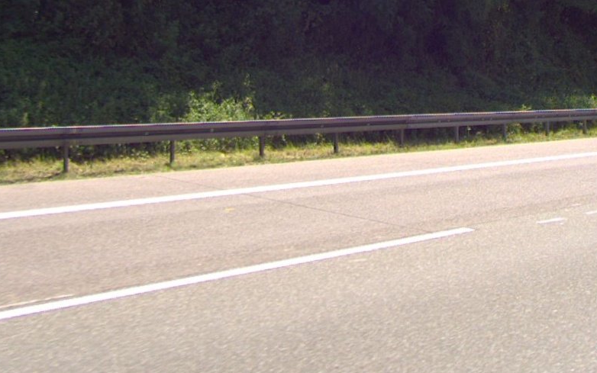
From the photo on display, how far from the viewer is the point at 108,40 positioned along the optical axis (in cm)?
1825

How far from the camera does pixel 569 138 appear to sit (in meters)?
19.6

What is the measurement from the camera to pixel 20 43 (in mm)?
16907

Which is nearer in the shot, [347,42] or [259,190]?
[259,190]

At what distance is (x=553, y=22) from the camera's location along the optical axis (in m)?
31.4

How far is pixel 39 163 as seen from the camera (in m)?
13.9

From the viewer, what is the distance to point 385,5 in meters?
22.1

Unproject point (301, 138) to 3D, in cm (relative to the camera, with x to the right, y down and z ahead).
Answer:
(10, -109, 1789)

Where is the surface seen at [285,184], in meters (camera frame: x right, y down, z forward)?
(-0.20, -0.03, 11.66)

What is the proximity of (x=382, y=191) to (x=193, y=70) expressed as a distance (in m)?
9.19

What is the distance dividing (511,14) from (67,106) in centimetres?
2033

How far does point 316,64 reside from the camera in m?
21.1

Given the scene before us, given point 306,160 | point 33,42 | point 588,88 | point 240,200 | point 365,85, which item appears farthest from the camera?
point 588,88

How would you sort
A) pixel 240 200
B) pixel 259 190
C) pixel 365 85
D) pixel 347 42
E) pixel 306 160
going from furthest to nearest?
1. pixel 347 42
2. pixel 365 85
3. pixel 306 160
4. pixel 259 190
5. pixel 240 200

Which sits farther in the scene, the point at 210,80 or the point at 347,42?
the point at 347,42

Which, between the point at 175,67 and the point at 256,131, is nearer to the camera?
the point at 256,131

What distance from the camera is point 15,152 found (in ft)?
46.3

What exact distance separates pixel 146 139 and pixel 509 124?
12.8 m

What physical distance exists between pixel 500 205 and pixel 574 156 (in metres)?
6.70

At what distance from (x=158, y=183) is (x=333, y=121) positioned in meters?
5.62

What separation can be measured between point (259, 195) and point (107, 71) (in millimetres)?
8381

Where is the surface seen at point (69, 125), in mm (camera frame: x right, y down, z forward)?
(-4380, -1138, 14792)

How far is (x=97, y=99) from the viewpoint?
16038 millimetres
